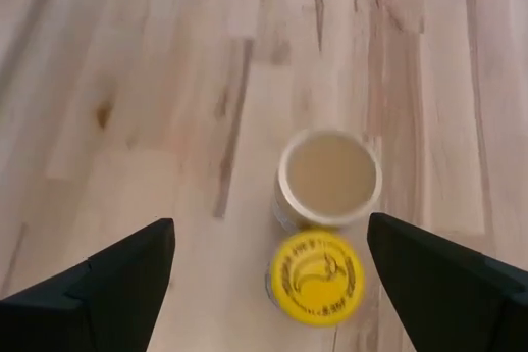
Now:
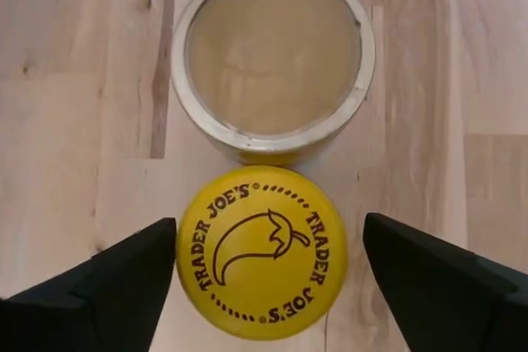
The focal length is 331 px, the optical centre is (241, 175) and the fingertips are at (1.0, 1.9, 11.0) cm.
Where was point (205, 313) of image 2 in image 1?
[284, 307]
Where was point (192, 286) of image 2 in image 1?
[280, 290]
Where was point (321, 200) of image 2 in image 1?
[353, 253]
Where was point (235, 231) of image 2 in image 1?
[306, 263]
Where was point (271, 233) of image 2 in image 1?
[325, 267]
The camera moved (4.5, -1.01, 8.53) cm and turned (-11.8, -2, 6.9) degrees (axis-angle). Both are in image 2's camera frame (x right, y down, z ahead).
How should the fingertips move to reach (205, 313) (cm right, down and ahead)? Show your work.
In image 1: (284, 307)
Lens distortion: small
Without the rotation = (284, 307) rotated by (11.8, 2, -6.9) degrees = (304, 227)
Disparity in x = 304 − 205 = 99 px
Pixels from centre = 304 − 241 = 63 px
Depth = (focal length × move right − pixels from centre × move ahead) / disparity = (331 × 4.5 − 63 × 8.53) / 99 = (1489.5 − 537.39) / 99 = 952.11 / 99 = 9.6 cm
Right of the camera = (x − centre x) × depth / focal length = (205 − 241) × 9.6 / 331 = -1.0 cm
Down from the camera = (y − centre y) × depth / focal length = (313 − 175) × 9.6 / 331 = 4.0 cm
Offset = (right, down, depth) − fingertips = (-1.0, 4.0, 9.6) − (1.0, 1.9, 11.0) = (-2.0, 2.1, -1.4) cm
Is that point where the fingertips would close? maybe
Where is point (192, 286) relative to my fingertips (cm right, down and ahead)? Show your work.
In image 1: (280, 290)
Lens distortion: small
Without the rotation = (280, 290) rotated by (11.8, 2, -6.9) degrees = (299, 212)
Disparity in x = 299 − 192 = 107 px
Pixels from centre = 299 − 241 = 58 px
Depth = (focal length × move right − pixels from centre × move ahead) / disparity = (331 × 4.5 − 58 × 8.53) / 107 = (1489.5 − 494.74) / 107 = 994.76 / 107 = 9.3 cm
Right of the camera = (x − centre x) × depth / focal length = (192 − 241) × 9.3 / 331 = -1.4 cm
Down from the camera = (y − centre y) × depth / focal length = (286 − 175) × 9.3 / 331 = 3.1 cm
Offset = (right, down, depth) − fingertips = (-1.4, 3.1, 9.3) − (1.0, 1.9, 11.0) = (-2.4, 1.2, -1.7) cm
Is that point where the fingertips would close? maybe
